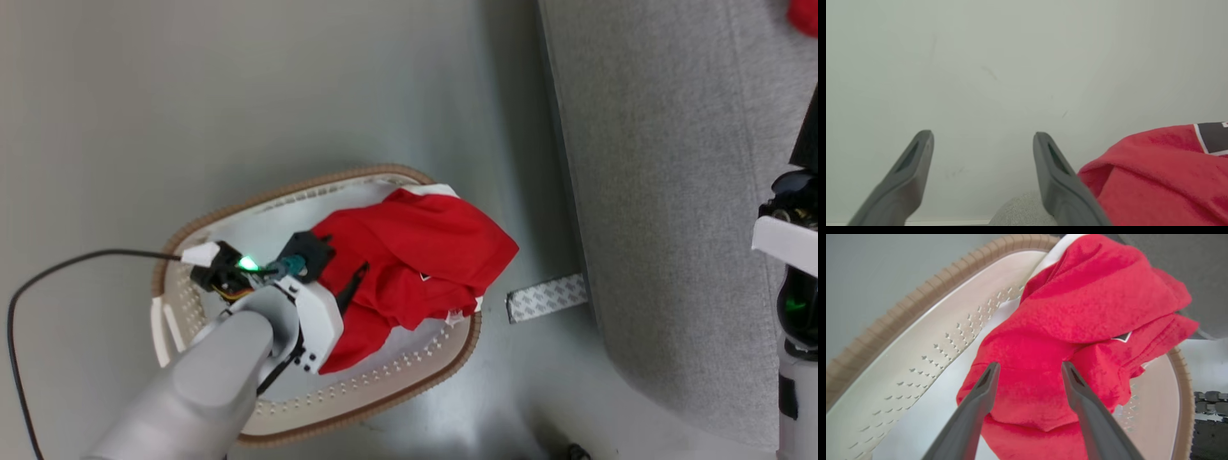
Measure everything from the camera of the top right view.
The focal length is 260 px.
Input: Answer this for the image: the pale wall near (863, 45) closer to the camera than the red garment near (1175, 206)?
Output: nope
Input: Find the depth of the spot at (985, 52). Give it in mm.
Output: 456
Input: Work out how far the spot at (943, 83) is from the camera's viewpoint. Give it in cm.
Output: 45.5
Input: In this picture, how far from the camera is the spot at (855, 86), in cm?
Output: 41.8
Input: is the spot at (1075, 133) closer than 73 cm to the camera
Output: yep
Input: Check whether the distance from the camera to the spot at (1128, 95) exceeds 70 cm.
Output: nope
